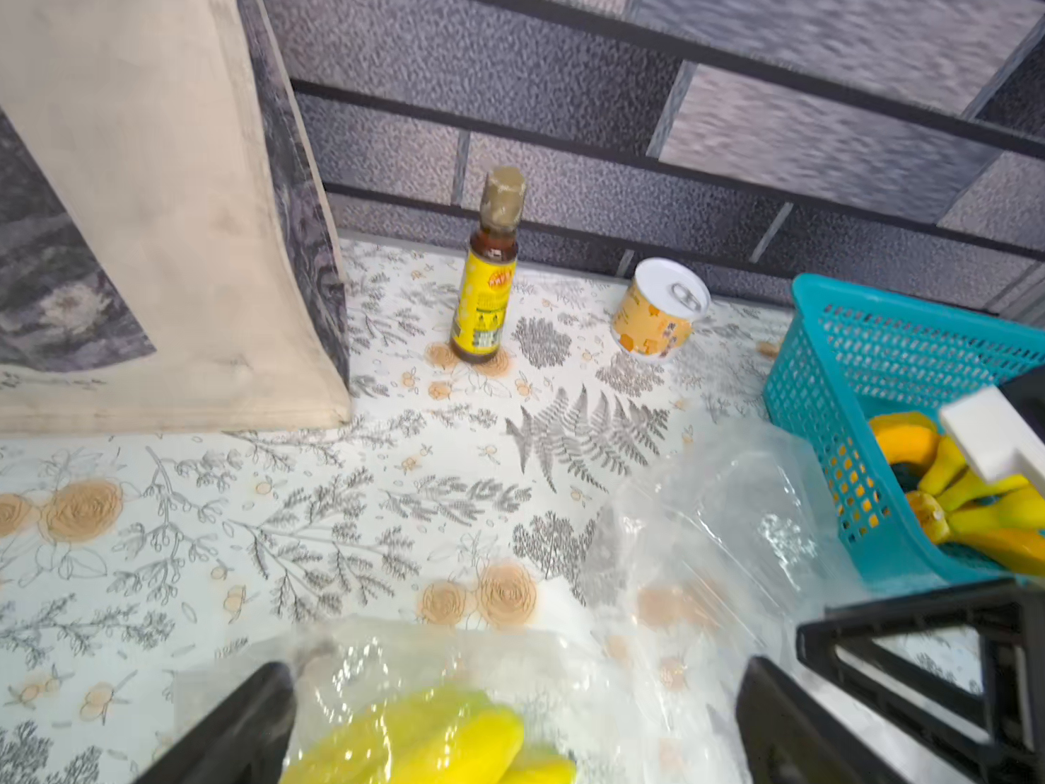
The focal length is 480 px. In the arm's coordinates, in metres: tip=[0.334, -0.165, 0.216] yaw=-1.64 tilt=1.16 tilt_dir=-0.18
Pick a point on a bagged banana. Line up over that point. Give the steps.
Bagged banana: pixel (410, 756)
Where the gripper would land: (433, 755)
Gap right in the image ≈ -0.009 m
Gap up in the image ≈ 0.000 m
Image right, in the arm's axes = (cos(yaw), sin(yaw)) = (cos(-1.64), sin(-1.64)) = (-0.069, -0.998)
Image up, in the arm's axes = (-sin(yaw), cos(yaw)) = (0.998, -0.069)
Move = gap right · image right + gap up · image up = -0.009 · (-0.069, -0.998) + 0.000 · (0.998, -0.069) = (0.001, 0.009) m
Target = tip + move = (0.334, -0.165) + (0.001, 0.009) = (0.335, -0.156) m
Length of the move = √(0.001² + 0.009²) = 0.009 m
Already lined up (within 0.02 m)? 0.009 < 0.02, so yes
